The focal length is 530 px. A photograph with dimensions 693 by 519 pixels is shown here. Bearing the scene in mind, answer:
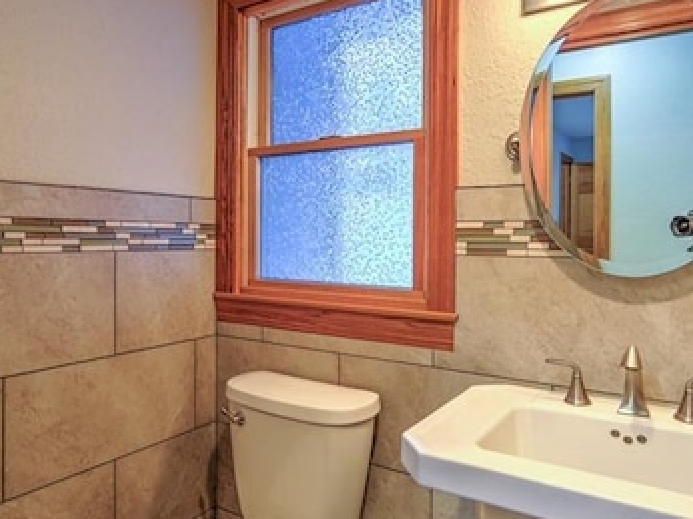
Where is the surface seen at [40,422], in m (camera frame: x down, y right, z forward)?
(0.43, -0.81, 1.40)

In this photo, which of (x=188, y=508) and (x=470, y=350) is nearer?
(x=470, y=350)

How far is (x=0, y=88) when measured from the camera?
4.23 feet

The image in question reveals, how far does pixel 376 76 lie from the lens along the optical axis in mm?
1671

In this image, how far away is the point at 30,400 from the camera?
1378mm

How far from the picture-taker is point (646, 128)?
1205 mm

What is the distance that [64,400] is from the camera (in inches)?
57.1

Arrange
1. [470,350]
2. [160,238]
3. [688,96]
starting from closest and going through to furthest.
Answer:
1. [688,96]
2. [470,350]
3. [160,238]

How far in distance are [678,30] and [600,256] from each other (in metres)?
0.51

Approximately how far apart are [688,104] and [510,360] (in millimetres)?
705

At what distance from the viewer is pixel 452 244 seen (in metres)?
1.45

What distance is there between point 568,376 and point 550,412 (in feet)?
0.40

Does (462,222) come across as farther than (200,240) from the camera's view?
No

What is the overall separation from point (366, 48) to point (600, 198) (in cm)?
87

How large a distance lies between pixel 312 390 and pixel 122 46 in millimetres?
1177

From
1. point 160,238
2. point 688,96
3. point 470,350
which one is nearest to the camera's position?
point 688,96

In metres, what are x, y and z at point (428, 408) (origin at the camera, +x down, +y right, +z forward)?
(0.41, 0.22, 1.49)

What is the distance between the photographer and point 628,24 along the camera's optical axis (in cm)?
120

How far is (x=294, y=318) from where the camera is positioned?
172cm

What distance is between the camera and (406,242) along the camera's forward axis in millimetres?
1615

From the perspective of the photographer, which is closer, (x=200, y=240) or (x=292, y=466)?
(x=292, y=466)

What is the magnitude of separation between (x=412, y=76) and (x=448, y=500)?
120 cm

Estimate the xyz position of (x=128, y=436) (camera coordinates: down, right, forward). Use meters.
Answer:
(0.54, -0.66, 1.61)
